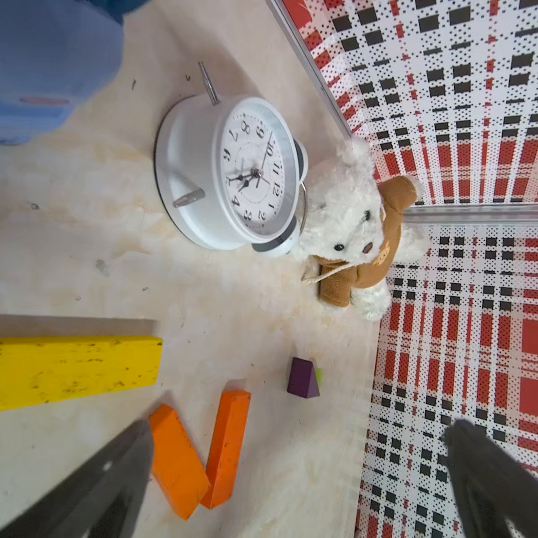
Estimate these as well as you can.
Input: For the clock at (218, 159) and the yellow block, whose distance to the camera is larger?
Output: clock
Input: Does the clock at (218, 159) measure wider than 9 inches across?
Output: no
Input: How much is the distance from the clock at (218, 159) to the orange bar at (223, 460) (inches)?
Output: 9.6
